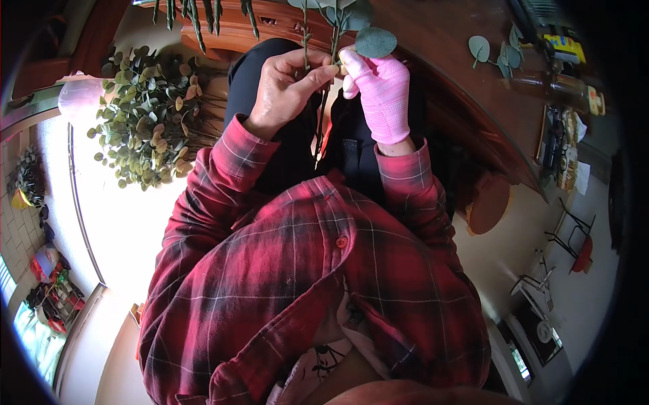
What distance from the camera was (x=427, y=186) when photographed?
0.859 ft

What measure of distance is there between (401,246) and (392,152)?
0.404 ft

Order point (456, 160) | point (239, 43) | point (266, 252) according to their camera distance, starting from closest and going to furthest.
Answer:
point (266, 252) < point (239, 43) < point (456, 160)

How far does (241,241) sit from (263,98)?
158 mm

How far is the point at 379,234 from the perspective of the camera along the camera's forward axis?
0.195 meters

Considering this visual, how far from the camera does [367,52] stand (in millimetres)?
177

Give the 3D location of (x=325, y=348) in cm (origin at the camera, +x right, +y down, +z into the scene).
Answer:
(1.3, 10.8, 12.5)

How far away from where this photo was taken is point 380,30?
0.540 feet

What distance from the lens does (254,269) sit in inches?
6.37

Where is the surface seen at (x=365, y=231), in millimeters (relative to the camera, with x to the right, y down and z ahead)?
(57, 30, 200)

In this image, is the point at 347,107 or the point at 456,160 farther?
the point at 456,160

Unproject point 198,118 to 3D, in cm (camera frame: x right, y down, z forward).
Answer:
(-39.4, -30.1, 63.2)

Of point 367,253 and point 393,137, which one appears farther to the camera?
point 393,137

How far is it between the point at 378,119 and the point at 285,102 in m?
0.106

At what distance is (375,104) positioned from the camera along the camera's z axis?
0.200m

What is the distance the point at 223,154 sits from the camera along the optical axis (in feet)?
0.783

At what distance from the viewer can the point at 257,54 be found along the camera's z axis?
0.755ft

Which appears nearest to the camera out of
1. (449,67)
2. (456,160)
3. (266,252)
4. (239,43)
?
(266,252)

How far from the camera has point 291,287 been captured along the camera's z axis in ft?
0.505

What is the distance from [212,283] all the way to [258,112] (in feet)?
0.618

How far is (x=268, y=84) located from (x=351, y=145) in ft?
0.514

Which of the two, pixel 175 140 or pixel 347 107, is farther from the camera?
pixel 175 140

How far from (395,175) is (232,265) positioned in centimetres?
22.4
